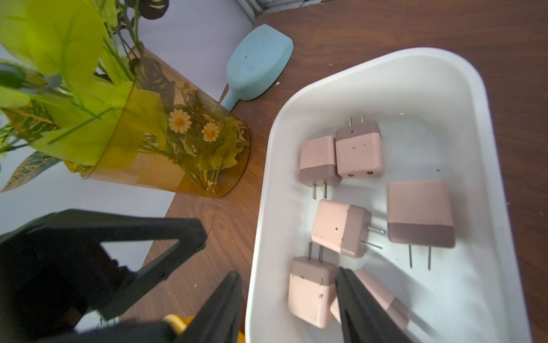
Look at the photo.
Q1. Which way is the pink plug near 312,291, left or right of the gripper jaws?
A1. right

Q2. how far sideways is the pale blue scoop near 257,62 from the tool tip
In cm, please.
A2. left: 4.7

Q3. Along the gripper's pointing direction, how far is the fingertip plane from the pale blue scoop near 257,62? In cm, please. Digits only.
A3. 32.2

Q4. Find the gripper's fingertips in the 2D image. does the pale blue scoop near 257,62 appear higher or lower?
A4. higher

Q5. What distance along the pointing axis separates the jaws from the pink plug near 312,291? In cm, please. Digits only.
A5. 4.5

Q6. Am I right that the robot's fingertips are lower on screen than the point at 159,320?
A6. no

